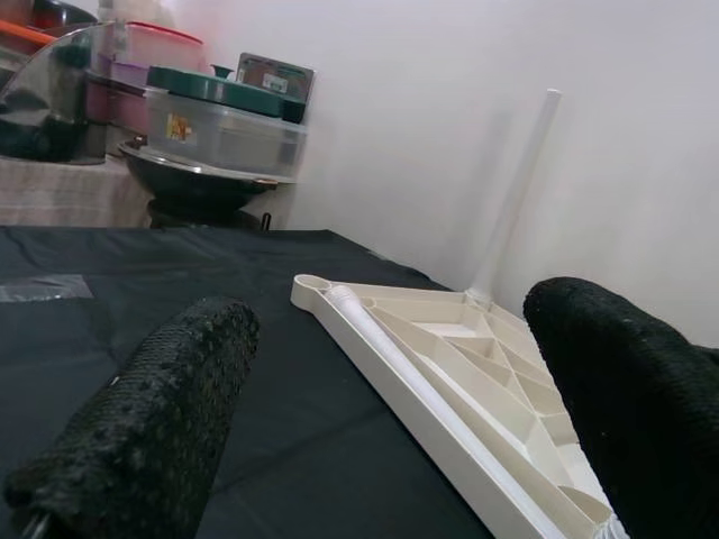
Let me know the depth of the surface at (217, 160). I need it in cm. The camera is 103.6 centimeters from the surface at (217, 160).
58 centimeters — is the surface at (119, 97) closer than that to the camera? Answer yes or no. No
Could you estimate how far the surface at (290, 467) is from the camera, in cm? About 34.5 centimeters.
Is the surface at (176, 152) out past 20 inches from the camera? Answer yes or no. Yes
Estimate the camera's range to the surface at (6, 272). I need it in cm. Maybe 52.1 centimeters.
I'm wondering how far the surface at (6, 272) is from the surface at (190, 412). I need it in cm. Approximately 59.5 centimeters.
